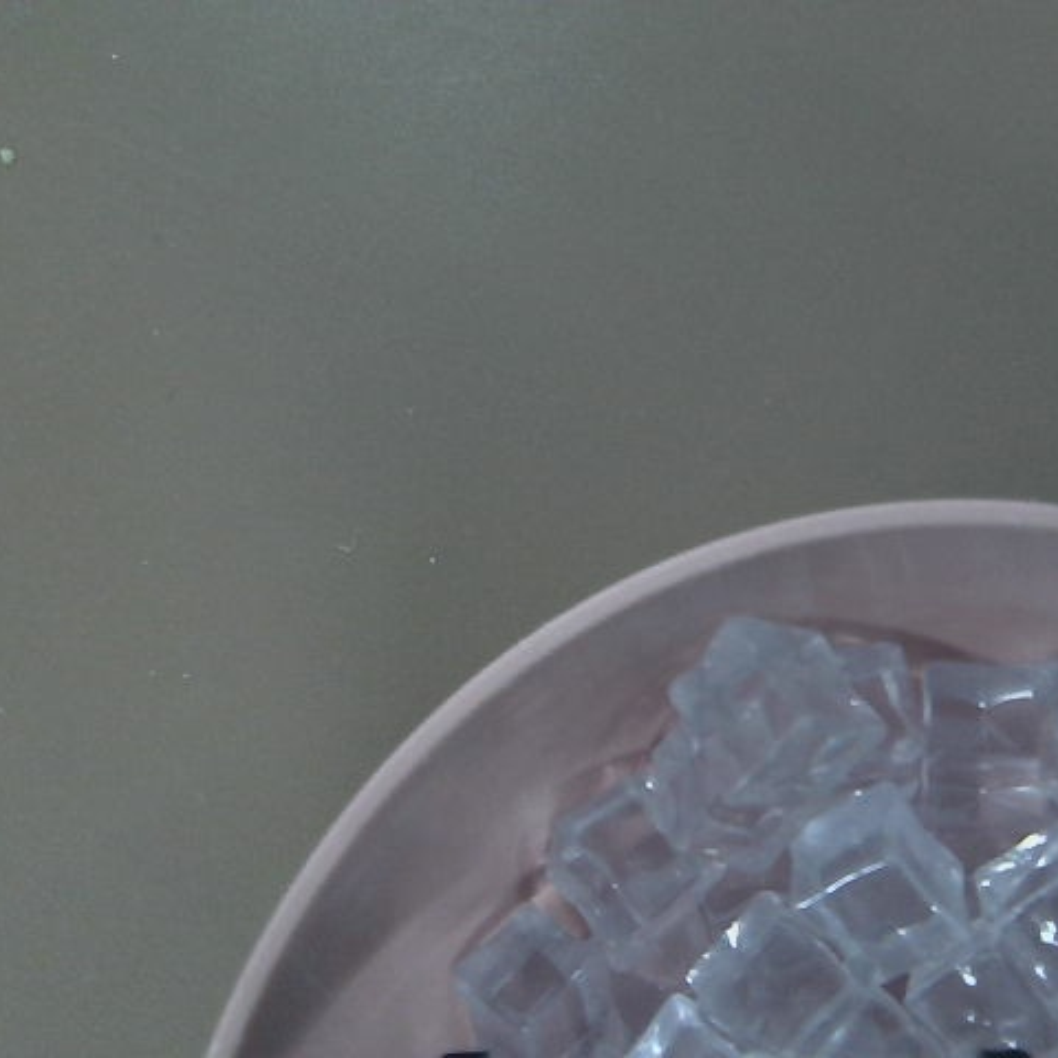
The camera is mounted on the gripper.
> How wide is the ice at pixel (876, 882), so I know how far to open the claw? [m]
0.029
